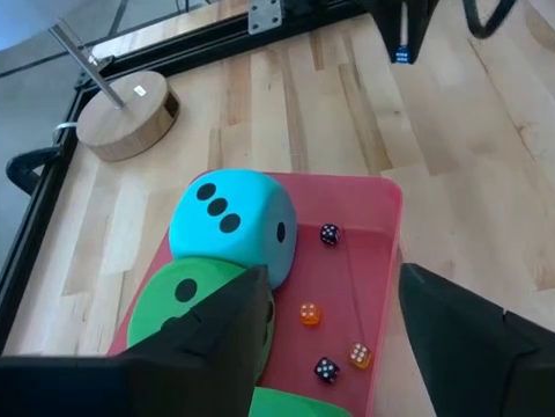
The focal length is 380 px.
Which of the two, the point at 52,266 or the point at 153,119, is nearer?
the point at 52,266

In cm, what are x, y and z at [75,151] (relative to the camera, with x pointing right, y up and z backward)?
(-28.6, 8.1, -55.0)

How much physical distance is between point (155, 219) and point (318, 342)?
0.766 feet

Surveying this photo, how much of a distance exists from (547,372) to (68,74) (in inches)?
132.02

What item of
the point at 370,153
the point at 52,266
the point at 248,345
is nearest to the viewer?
the point at 248,345

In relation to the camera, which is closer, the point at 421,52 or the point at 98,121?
the point at 421,52

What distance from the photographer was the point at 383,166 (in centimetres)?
36.2

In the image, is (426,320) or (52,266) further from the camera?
(52,266)

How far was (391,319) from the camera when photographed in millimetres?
282

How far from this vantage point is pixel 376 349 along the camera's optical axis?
27.2 cm

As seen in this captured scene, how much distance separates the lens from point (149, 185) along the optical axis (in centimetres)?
45.8

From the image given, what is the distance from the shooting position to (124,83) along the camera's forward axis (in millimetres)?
547

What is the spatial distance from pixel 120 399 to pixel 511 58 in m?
0.474

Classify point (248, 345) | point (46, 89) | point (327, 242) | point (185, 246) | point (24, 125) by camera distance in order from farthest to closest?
point (46, 89)
point (24, 125)
point (327, 242)
point (185, 246)
point (248, 345)

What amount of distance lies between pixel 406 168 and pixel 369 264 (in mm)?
106

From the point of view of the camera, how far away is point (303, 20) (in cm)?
52.2

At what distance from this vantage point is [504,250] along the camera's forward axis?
28.0 centimetres

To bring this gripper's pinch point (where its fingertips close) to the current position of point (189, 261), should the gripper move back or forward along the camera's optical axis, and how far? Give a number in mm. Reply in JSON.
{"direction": "forward", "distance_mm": 165}

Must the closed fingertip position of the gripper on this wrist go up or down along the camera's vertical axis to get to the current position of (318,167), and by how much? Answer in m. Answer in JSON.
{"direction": "up", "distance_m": 0.063}

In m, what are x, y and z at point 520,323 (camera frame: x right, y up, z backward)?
(0.046, -0.022, -0.067)

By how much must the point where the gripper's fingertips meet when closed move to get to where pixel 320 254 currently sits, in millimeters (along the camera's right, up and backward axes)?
(21, -21, -223)

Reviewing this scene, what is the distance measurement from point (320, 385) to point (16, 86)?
11.637 ft

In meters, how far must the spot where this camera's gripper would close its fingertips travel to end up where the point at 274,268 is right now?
0.190

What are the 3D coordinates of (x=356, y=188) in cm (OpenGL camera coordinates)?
(6.8, 1.7, -31.8)

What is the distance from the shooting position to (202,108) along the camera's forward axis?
512 mm

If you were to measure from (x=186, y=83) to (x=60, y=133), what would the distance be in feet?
0.632

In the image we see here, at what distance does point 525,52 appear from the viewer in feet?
1.257
